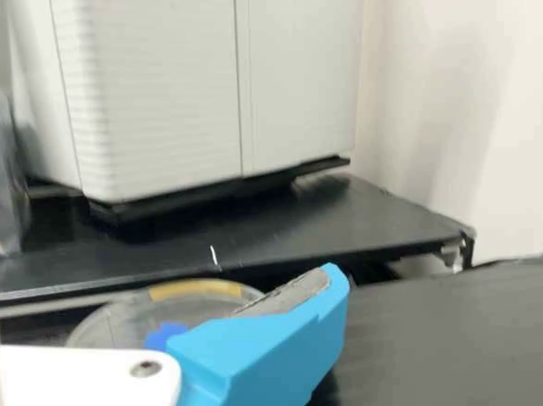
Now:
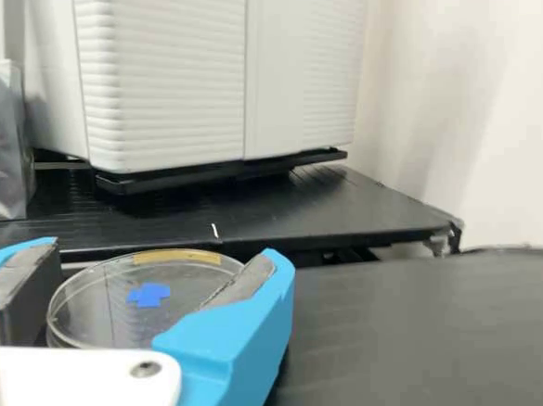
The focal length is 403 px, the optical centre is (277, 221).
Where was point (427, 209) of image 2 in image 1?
[436, 218]
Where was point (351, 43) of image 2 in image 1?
[347, 47]
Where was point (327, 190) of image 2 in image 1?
[330, 201]
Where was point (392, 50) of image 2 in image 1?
[389, 52]
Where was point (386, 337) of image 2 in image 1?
[400, 377]
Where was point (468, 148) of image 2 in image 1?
[475, 151]
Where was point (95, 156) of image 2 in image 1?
[87, 184]
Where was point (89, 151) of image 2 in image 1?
[81, 180]
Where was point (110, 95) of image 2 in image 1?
[99, 121]
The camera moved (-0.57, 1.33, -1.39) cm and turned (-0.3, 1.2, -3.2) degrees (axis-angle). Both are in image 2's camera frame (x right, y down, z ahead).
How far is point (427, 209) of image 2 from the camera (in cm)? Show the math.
Same point in image 1: (436, 218)
Lens distortion: small
Corrected for the turn = (436, 218) rotated by (0.3, -1.2, 3.2) degrees = (426, 224)
Parallax in y = 224 − 209 = 15 px
Pixels from centre = 224 − 221 = 3 px
Depth = (focal length × move down − pixels from centre × move ahead) ÷ parallax = (403 × 1.33 − 3 × (-1.39)) ÷ 15 = (535.99 − (-4.17)) ÷ 15 = 540.16 ÷ 15 = 36.0 cm
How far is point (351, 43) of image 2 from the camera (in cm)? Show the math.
Same point in image 1: (347, 47)
Lens distortion: small
Corrected for the turn = (347, 47) rotated by (0.3, -1.2, 3.2) degrees = (348, 49)
Parallax in y = 49 − 43 = 6 px, too small to triangulate
Depth ≈ 45.8 cm
